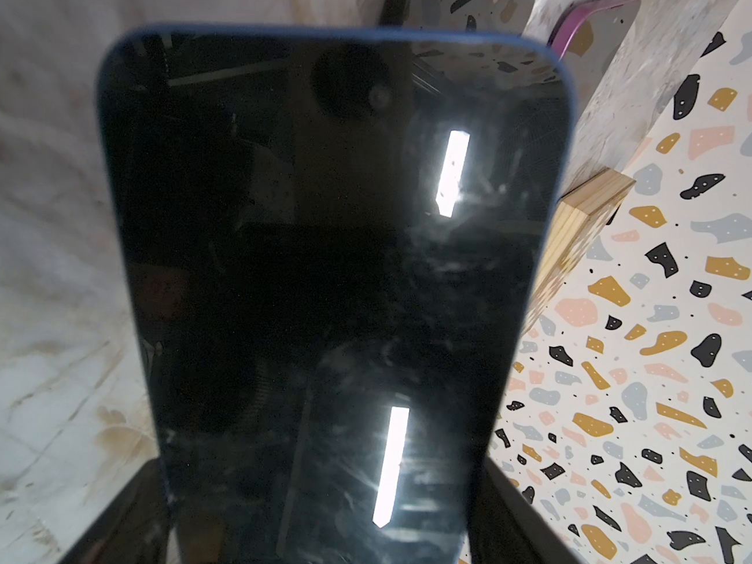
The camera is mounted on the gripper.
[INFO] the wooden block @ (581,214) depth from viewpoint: 36.1 cm.
